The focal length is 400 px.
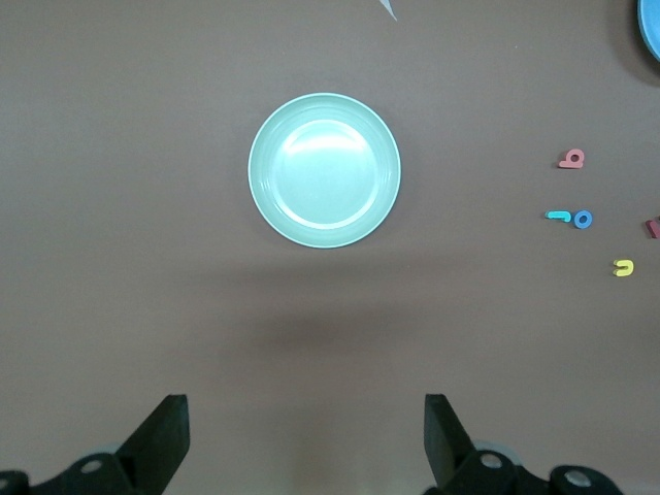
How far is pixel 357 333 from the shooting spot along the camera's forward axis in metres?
0.58

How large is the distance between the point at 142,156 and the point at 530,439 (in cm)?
70.9

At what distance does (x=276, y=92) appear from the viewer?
521mm

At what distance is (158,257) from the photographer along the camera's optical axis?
0.56m

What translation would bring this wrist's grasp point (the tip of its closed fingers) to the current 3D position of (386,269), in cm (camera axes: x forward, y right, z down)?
(40.2, 8.5, -3.7)

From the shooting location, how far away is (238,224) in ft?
1.81

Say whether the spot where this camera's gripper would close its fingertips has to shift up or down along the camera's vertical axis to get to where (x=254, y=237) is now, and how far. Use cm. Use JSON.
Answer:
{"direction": "up", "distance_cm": 8.2}

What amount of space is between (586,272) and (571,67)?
0.28 meters

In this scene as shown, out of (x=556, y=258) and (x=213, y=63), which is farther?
(x=556, y=258)

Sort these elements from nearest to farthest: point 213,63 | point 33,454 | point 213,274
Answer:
1. point 213,63
2. point 213,274
3. point 33,454

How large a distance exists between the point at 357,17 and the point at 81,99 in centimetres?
37.4

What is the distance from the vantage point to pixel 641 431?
0.62m

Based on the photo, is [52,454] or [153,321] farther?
[52,454]

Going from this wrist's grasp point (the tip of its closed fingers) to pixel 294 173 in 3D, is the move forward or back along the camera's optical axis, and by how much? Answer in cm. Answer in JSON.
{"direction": "forward", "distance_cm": 37.0}

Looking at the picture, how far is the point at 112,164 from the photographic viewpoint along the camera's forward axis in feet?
1.75

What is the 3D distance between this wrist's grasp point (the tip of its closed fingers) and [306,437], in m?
0.50

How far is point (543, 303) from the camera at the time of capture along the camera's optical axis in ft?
1.90

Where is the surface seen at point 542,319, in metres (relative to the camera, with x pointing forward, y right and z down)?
(0.582, 0.307, 0.099)

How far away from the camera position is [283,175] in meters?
0.53

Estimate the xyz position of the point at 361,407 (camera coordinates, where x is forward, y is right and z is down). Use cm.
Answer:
(60.4, 4.3, 23.6)

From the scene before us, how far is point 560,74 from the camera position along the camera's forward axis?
0.52 meters

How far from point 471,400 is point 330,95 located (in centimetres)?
48.5

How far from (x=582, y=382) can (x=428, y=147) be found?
425 mm

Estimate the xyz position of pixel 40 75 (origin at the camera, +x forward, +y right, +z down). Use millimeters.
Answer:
(513, -378, -228)

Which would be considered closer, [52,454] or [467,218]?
[467,218]

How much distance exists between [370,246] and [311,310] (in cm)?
12.5

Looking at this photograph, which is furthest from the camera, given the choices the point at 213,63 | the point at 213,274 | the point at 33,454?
the point at 33,454
